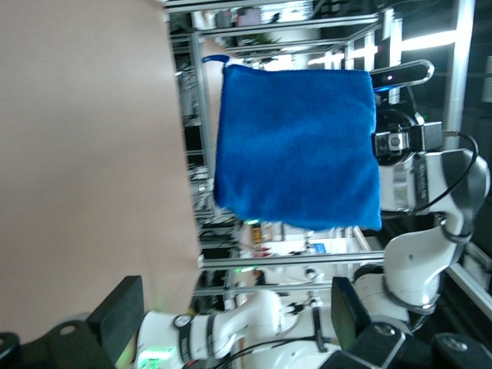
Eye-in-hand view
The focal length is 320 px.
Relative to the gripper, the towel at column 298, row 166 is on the right.
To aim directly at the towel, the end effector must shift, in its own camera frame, up.
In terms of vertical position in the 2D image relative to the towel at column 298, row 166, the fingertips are further down.
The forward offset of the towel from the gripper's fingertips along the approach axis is 131 millimeters.
